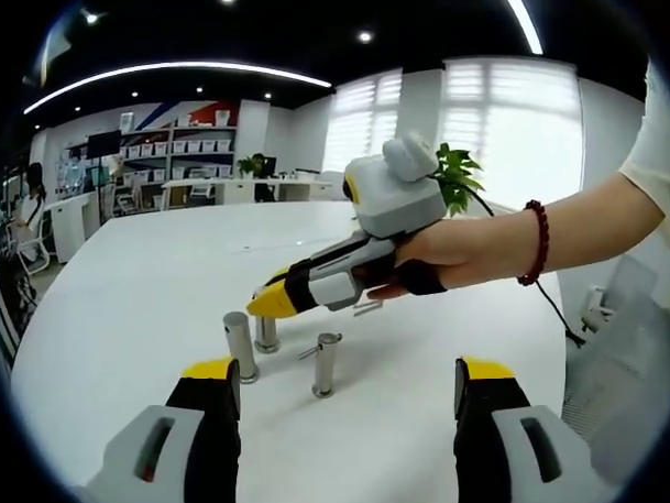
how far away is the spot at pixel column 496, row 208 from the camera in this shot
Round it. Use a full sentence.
The spot at pixel column 496, row 208 is at a depth of 6 feet.
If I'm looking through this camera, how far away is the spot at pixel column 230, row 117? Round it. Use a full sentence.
The estimated depth of the spot at pixel column 230, row 117 from the camera is 14 feet.
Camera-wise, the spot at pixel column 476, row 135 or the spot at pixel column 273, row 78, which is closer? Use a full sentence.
Of the spot at pixel column 476, row 135 and the spot at pixel column 273, row 78, the shallower in depth is the spot at pixel column 476, row 135.
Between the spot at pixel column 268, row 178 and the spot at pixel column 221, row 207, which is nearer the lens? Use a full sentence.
Of the spot at pixel column 221, row 207 and the spot at pixel column 268, row 178, the one in front from the camera's view is the spot at pixel column 221, row 207.
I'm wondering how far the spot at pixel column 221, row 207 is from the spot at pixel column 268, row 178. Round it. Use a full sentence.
The spot at pixel column 221, row 207 lies at a distance from the spot at pixel column 268, row 178 of about 9 feet.
